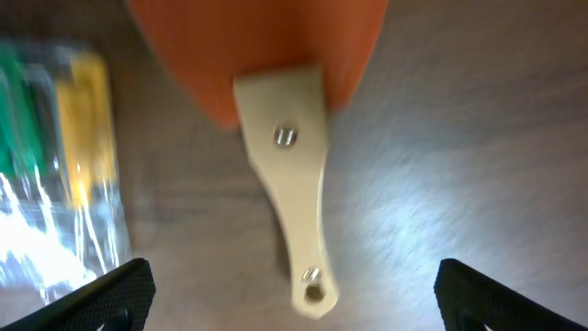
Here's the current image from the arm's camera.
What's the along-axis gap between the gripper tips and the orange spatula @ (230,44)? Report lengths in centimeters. 4.7 centimeters or so.
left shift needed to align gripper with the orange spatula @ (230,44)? Yes
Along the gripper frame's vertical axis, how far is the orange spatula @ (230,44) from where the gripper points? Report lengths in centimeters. It's 6.6 centimeters up.
